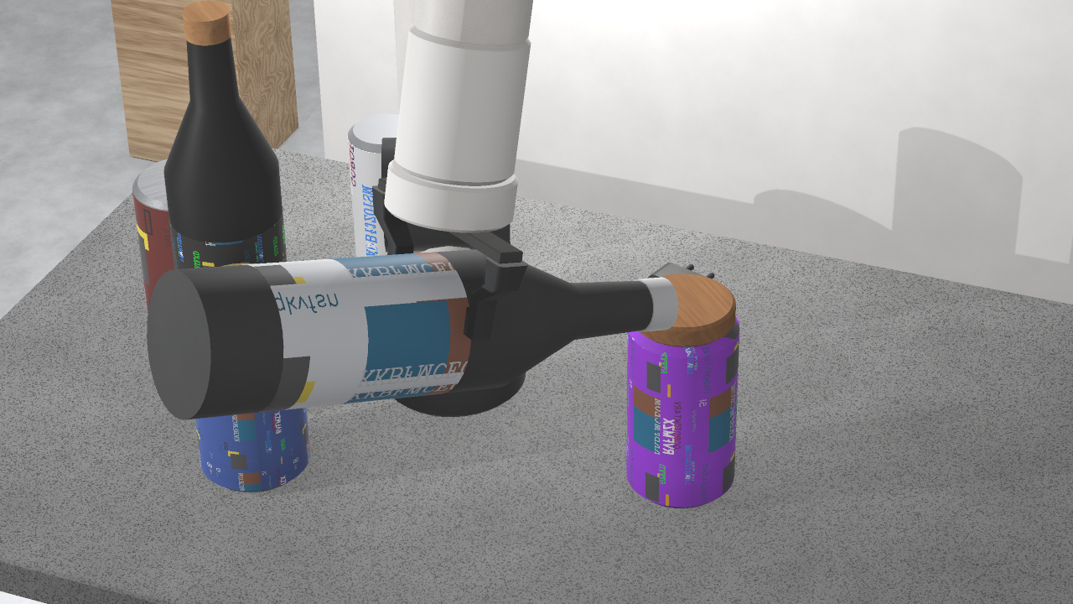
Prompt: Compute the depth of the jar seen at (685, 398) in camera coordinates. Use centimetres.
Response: roughly 158 centimetres

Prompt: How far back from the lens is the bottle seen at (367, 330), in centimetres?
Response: roughly 127 centimetres

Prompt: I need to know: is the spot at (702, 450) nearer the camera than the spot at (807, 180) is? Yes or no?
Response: yes

